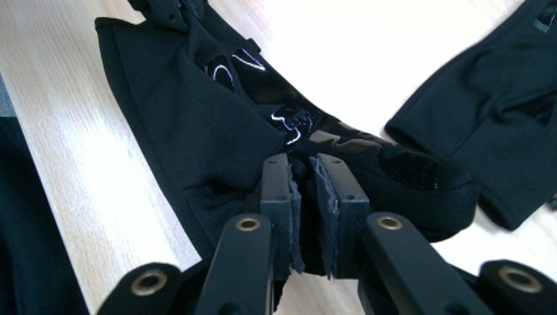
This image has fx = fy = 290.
Which is farther out, the spot at pixel (461, 89) or the glove at (199, 110)?
A: the glove at (199, 110)
B: the spot at pixel (461, 89)
Answer:
B
depth from camera for the spot at pixel (495, 100)
A: 18.0 cm
B: 8.3 cm
Answer:
A
quick q: the spot at pixel (239, 179) farther from cam than the spot at pixel (422, 34)?
A: No
B: Yes
Answer:
A
